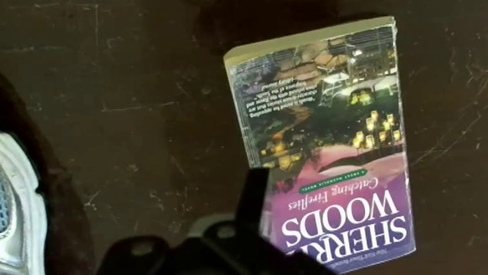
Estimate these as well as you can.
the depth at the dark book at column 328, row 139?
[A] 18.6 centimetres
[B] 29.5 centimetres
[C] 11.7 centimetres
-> [B] 29.5 centimetres
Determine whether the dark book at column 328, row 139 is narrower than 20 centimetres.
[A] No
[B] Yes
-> [B] Yes
